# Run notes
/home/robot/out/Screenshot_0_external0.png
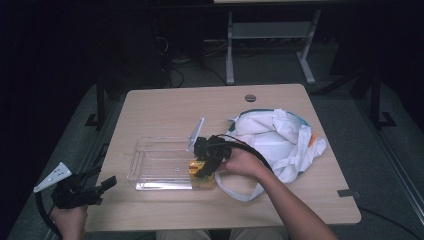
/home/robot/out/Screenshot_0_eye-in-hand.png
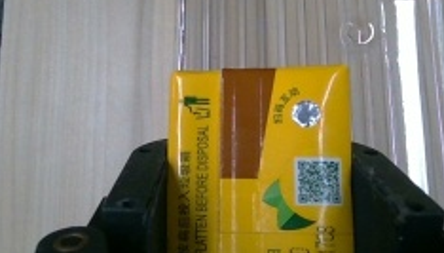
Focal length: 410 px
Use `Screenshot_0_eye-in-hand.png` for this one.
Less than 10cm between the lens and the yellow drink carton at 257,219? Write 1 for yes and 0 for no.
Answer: 1
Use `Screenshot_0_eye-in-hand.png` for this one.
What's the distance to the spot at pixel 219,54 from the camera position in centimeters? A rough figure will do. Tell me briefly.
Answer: Around 22cm.
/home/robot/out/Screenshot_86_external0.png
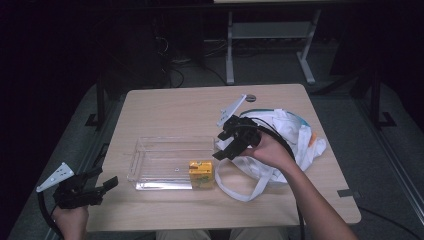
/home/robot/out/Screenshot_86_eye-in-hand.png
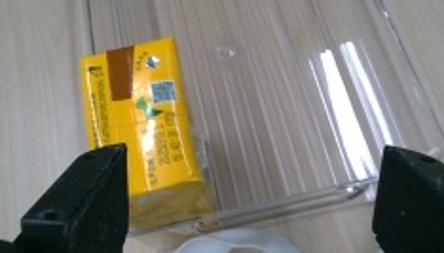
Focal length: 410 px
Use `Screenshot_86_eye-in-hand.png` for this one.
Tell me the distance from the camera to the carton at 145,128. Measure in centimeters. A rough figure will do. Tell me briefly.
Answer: Roughly 15cm.
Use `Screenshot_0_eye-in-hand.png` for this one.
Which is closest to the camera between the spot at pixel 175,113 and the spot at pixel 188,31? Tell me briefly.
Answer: The nearer one is the spot at pixel 175,113.
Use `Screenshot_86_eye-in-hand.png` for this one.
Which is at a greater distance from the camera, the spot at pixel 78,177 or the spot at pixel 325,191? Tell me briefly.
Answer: The spot at pixel 325,191 sits farther back.
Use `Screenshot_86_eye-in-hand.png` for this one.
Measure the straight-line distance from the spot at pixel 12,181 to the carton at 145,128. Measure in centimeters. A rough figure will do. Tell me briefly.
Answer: Around 16cm, point to point.
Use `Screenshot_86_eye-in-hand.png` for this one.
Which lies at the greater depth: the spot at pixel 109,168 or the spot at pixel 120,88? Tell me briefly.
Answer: That's the spot at pixel 120,88.
